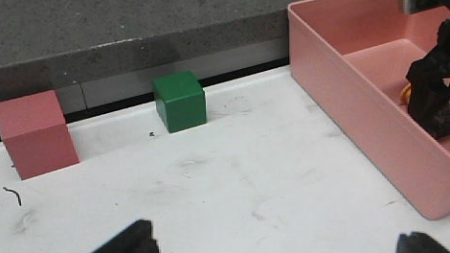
To be placed on the green cube @ (178,91), does the pink block @ (33,131) have to go down or up in the frame? Answer in JSON.
=> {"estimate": "up"}
Which way must the pink block @ (33,131) move to reach the green cube @ (178,91), left or right? Answer in JSON.
=> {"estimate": "right"}
